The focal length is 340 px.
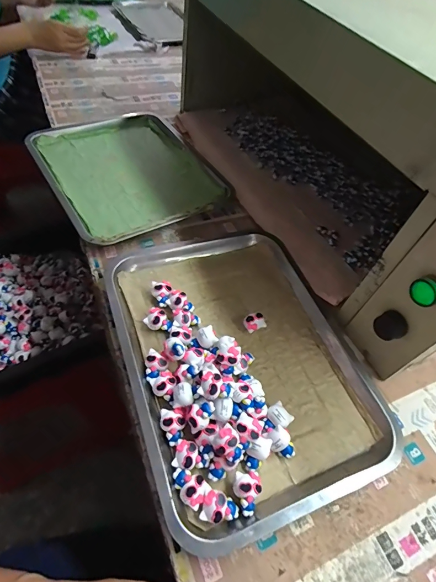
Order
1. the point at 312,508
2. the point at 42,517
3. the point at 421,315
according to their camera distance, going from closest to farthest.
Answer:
the point at 312,508
the point at 421,315
the point at 42,517

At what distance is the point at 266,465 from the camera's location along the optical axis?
34.5 centimetres

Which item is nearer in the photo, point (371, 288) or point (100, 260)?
point (371, 288)

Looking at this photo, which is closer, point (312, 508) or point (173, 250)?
point (312, 508)

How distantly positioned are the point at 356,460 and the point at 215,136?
611mm

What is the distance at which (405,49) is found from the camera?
304mm

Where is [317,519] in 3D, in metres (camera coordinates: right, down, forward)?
(0.095, 0.219, 0.330)

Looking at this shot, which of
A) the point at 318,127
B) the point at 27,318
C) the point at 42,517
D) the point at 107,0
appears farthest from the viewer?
the point at 107,0

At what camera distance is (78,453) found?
0.92 m

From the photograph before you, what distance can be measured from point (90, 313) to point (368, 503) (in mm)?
517

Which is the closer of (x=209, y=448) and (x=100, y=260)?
(x=209, y=448)

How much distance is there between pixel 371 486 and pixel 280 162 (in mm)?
526

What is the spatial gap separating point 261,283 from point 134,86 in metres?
0.64

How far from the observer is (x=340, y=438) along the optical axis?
14.71 inches

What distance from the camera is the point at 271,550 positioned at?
1.024ft

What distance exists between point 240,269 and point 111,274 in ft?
0.58

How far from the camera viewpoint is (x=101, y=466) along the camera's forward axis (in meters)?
0.95

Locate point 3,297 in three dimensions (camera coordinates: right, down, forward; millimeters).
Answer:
(-371, 11, 597)

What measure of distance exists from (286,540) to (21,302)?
1.709 feet

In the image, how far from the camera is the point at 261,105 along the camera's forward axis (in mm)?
699

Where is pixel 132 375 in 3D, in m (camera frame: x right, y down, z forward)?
(-0.091, 0.090, 0.367)

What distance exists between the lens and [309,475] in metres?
0.35

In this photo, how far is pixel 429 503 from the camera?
13.95 inches
